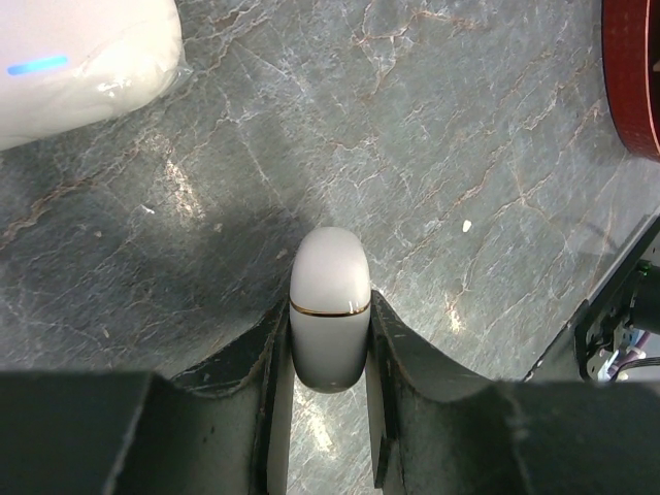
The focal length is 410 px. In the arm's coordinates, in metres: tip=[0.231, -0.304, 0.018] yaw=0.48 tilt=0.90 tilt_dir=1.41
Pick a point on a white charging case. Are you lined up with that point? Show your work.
White charging case: at (84, 62)
Spot straight below the gripper: (312, 291)
Gap right in the picture ~ -0.073 m
Gap up in the picture ~ 0.068 m
Picture right, in the arm's axes = (cos(yaw), sin(yaw)) = (cos(0.48), sin(0.48)) = (0.887, 0.462)
Picture up, in the arm's axes = (-sin(yaw), cos(yaw)) = (-0.462, 0.887)
Move = gap right * picture right + gap up * picture up = -0.073 * (0.887, 0.462) + 0.068 * (-0.462, 0.887) = (-0.096, 0.027) m
Goal = tip + move = (0.231, -0.304) + (-0.096, 0.027) = (0.135, -0.277) m
Distance to move = sqrt((-0.096)**2 + 0.027**2) = 0.100 m
Lined up (within 0.02 m)? 0.100 >= 0.02, so no
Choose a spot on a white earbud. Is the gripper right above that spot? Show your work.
White earbud: at (331, 284)
Spot straight below the gripper: (312, 291)
Gap right in the picture ~ -0.023 m (measured in the arm's xy plane; from this camera angle, the point appears right of the landing spot)
Gap up in the picture ~ 0.018 m
Picture right, in the arm's axes = (cos(yaw), sin(yaw)) = (cos(0.48), sin(0.48)) = (0.887, 0.462)
Picture up, in the arm's axes = (-sin(yaw), cos(yaw)) = (-0.462, 0.887)
Move = gap right * picture right + gap up * picture up = -0.023 * (0.887, 0.462) + 0.018 * (-0.462, 0.887) = (-0.029, 0.005) m
Goal = tip + move = (0.231, -0.304) + (-0.029, 0.005) = (0.202, -0.299) m
Distance to move = sqrt((-0.029)**2 + 0.005**2) = 0.029 m
Lined up (within 0.02 m)? 0.029 >= 0.02, so no
